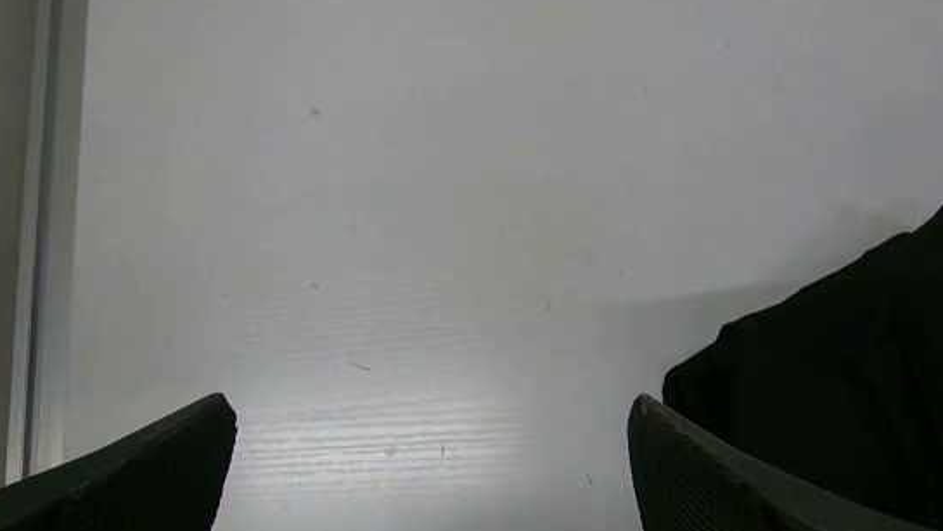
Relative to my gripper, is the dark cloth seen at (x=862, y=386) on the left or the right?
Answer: The lateral correction needed for the dark cloth is to the right.
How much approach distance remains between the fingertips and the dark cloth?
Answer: The remaining forward travel before the fingers are even with the dark cloth is 13.5 centimeters.
